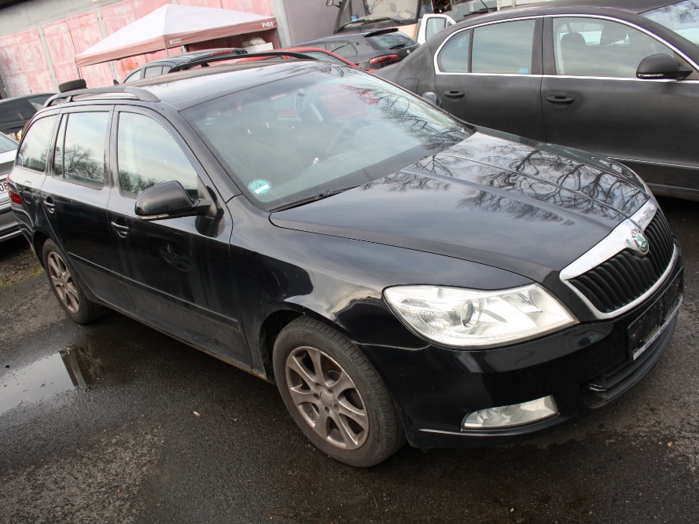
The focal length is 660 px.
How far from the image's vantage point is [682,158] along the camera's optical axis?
185 inches

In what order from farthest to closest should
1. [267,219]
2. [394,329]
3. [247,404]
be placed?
[247,404] → [267,219] → [394,329]

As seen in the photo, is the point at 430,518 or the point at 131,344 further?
the point at 131,344

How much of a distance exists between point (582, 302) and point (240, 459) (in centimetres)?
177

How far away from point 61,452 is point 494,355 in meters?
2.47

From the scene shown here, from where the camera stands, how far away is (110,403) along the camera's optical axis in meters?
3.97

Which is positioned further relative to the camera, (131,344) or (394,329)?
(131,344)

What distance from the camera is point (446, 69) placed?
20.4 ft

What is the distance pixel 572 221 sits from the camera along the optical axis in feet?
8.90

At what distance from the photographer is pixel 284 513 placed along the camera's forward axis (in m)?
2.81

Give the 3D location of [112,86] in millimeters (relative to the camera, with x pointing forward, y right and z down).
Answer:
(4082, -1472, -1087)

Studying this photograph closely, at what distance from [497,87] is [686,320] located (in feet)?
9.24

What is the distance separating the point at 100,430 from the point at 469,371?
231 cm

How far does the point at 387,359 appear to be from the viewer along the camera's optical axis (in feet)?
8.38

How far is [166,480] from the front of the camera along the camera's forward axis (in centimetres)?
316

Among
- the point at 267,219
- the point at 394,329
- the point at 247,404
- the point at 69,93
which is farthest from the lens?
the point at 69,93

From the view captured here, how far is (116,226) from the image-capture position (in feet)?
12.5

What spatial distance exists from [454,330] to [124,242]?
86.4 inches

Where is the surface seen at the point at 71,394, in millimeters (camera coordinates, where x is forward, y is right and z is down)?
(4171, -1765, 842)

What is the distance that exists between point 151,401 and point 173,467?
2.39 feet

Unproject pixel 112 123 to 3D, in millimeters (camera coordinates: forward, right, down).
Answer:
(3896, -1400, -818)

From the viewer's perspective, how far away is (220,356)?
138 inches

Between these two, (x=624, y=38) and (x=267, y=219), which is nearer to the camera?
(x=267, y=219)
